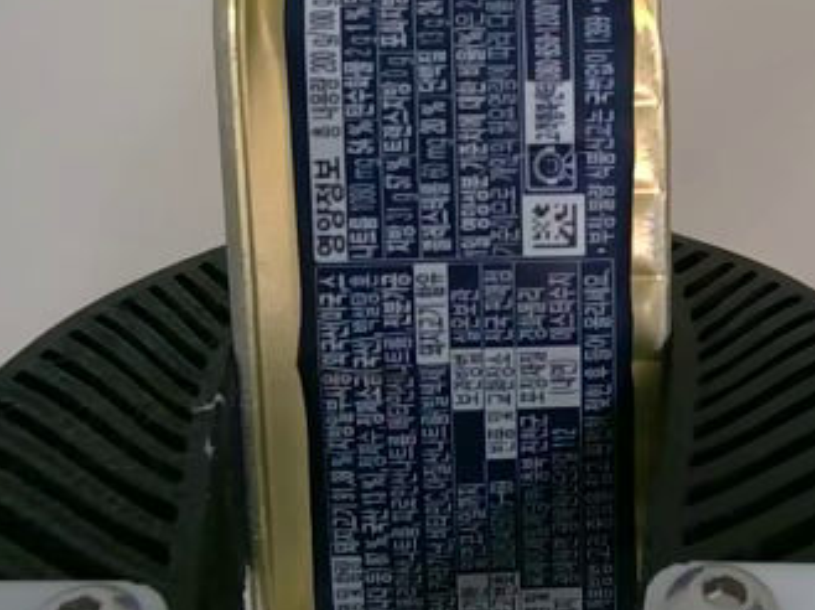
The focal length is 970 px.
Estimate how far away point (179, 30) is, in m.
0.352
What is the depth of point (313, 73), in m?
0.101
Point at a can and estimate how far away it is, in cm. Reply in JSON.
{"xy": [459, 293], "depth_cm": 10.4}
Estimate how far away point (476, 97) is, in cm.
10.3
